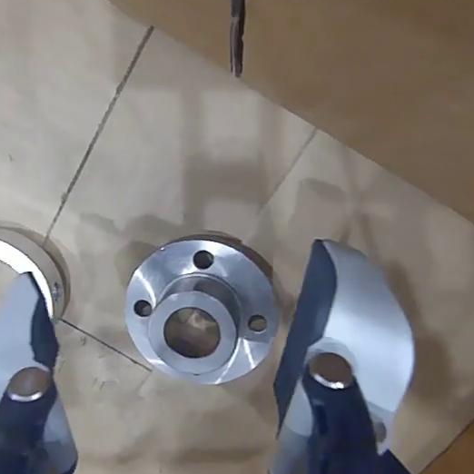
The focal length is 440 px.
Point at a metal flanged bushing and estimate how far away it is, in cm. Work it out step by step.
Pixel: (202, 304)
Edges: (126, 310), (277, 310)
Size in pixels = 277 - 126 = 151 px
Actual size ≈ 5.5 cm
Distance from the camera = focal length × actual size / size in pixels = 440 × 5.5 / 151 = 16.0 cm
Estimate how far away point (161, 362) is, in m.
0.17
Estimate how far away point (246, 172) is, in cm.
15.2
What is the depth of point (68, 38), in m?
0.14
